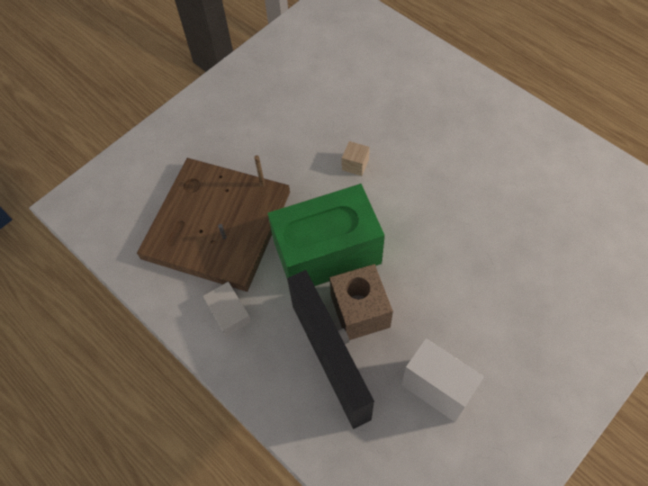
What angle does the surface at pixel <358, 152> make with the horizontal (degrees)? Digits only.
0
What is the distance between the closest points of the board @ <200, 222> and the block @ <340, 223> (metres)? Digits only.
0.006
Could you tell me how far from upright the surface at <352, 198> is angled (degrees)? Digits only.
90
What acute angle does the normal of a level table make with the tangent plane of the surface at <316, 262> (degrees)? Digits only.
1
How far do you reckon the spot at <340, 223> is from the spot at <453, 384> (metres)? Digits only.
0.226
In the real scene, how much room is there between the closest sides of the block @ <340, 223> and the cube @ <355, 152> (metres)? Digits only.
0.061
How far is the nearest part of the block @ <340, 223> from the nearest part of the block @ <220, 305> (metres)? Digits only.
0.061
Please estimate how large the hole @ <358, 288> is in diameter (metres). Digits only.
0.028
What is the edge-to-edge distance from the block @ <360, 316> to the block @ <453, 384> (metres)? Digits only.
0.050
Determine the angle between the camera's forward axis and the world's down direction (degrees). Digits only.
28
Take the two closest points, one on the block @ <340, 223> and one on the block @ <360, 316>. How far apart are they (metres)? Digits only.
0.019
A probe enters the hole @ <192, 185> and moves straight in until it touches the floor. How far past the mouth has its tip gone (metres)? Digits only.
0.006
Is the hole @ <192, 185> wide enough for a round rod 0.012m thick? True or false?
True
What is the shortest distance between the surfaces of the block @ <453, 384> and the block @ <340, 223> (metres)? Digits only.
0.130
